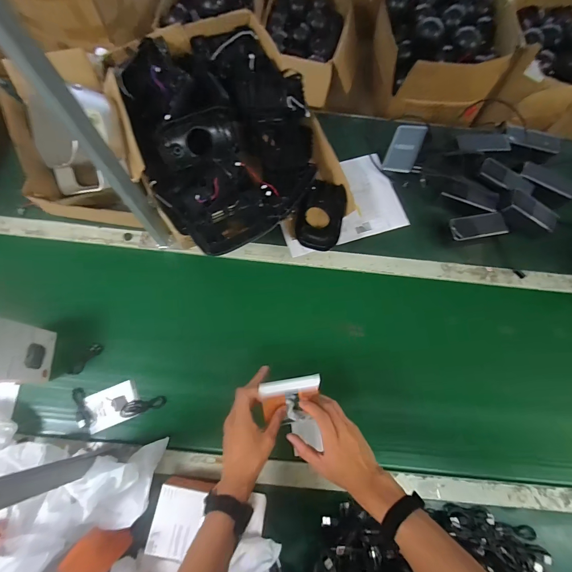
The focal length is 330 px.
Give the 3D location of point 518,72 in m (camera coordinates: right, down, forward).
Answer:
(1.006, -0.925, 1.422)

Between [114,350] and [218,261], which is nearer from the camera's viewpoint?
[114,350]

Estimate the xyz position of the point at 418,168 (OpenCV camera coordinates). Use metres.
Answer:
(0.307, -0.273, 0.761)

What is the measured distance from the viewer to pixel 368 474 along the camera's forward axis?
1.555 feet

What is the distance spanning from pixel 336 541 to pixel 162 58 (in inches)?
37.70

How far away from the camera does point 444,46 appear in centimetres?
129.9

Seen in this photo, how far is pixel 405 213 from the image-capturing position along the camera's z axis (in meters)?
0.80

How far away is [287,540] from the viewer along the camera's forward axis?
0.56m

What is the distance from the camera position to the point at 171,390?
2.359 ft

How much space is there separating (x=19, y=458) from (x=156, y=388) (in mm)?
242

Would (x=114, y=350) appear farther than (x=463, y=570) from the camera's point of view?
Yes

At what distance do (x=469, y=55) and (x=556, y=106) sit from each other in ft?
1.66

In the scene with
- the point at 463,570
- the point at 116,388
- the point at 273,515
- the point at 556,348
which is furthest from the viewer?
the point at 556,348

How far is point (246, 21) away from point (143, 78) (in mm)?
286

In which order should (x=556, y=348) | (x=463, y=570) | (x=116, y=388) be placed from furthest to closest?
(x=556, y=348), (x=116, y=388), (x=463, y=570)

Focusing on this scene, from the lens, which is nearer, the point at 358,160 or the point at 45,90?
the point at 45,90

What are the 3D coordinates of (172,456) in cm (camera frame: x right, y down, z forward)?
(-20.8, 31.3, 60.4)

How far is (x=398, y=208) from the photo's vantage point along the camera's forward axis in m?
0.79

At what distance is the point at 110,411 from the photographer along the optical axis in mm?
630

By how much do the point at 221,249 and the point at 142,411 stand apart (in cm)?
35.8

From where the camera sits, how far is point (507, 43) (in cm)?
136.3

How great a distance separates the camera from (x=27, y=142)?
58.3 centimetres

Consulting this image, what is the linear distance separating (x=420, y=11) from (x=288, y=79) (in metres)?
1.09
